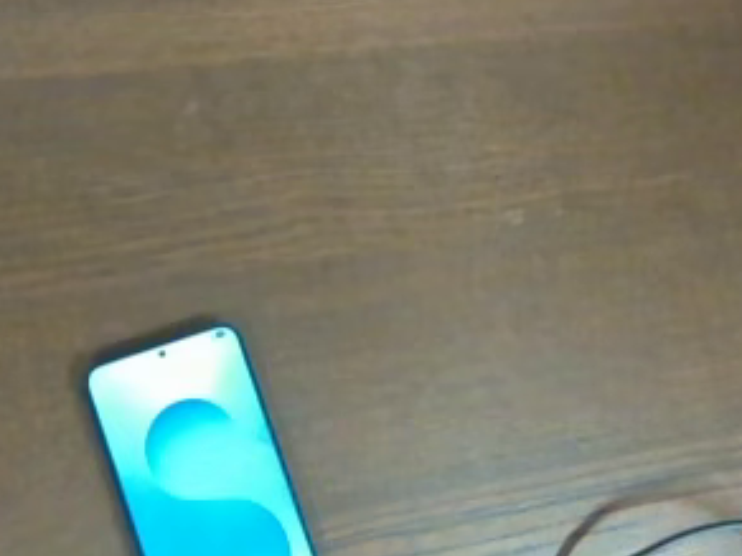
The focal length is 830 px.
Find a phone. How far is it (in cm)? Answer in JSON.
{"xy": [204, 481], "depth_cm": 37.2}
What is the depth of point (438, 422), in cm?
41.7
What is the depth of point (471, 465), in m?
0.418
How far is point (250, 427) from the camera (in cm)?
38.1
